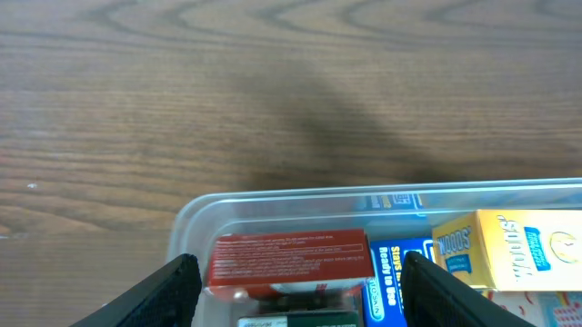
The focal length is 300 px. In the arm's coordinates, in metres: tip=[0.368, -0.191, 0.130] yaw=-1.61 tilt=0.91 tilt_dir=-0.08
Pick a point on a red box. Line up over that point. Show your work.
Red box: pixel (267, 264)
Spot straight below the gripper: (286, 283)
Error right in the image ≈ -0.009 m
Error up in the image ≈ 0.010 m
Image right, in the arm's axes = (cos(yaw), sin(yaw)) = (cos(-1.61), sin(-1.61)) = (-0.039, -0.999)
Image up, in the arm's axes = (-sin(yaw), cos(yaw)) = (0.999, -0.039)
Move = error right · image right + error up · image up = -0.009 · (-0.039, -0.999) + 0.010 · (0.999, -0.039) = (0.010, 0.009) m
New position = tip + move = (0.368, -0.191) + (0.010, 0.009) = (0.378, -0.182) m
Length of the move = √(0.010² + 0.009²) = 0.013 m
Lined up already (within 0.02 m)? 0.013 < 0.02, so yes
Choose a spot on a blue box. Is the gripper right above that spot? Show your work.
Blue box: pixel (383, 308)
Spot straight below the gripper: (286, 283)
Error right in the image ≈ 0.064 m
Error up in the image ≈ -0.012 m
Image right, in the arm's axes = (cos(yaw), sin(yaw)) = (cos(-1.61), sin(-1.61)) = (-0.039, -0.999)
Image up, in the arm's axes = (-sin(yaw), cos(yaw)) = (0.999, -0.039)
Move = error right · image right + error up · image up = 0.064 · (-0.039, -0.999) + (-0.012) · (0.999, -0.039) = (-0.014, -0.063) m
New position = tip + move = (0.368, -0.191) + (-0.014, -0.063) = (0.354, -0.254) m
Length of the move = √((-0.014)² + (-0.063)²) = 0.065 m
Lined up (within 0.02 m)? 0.065 ≥ 0.02, so no
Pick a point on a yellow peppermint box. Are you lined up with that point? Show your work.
Yellow peppermint box: pixel (510, 250)
Spot straight below the gripper: (286, 283)
Error right in the image ≈ 0.114 m
Error up in the image ≈ 0.015 m
Image right, in the arm's axes = (cos(yaw), sin(yaw)) = (cos(-1.61), sin(-1.61)) = (-0.039, -0.999)
Image up, in the arm's axes = (-sin(yaw), cos(yaw)) = (0.999, -0.039)
Move = error right · image right + error up · image up = 0.114 · (-0.039, -0.999) + 0.015 · (0.999, -0.039) = (0.011, -0.114) m
New position = tip + move = (0.368, -0.191) + (0.011, -0.114) = (0.379, -0.305) m
Length of the move = √(0.011² + (-0.114)²) = 0.115 m
Lined up (within 0.02 m)? 0.115 ≥ 0.02, so no
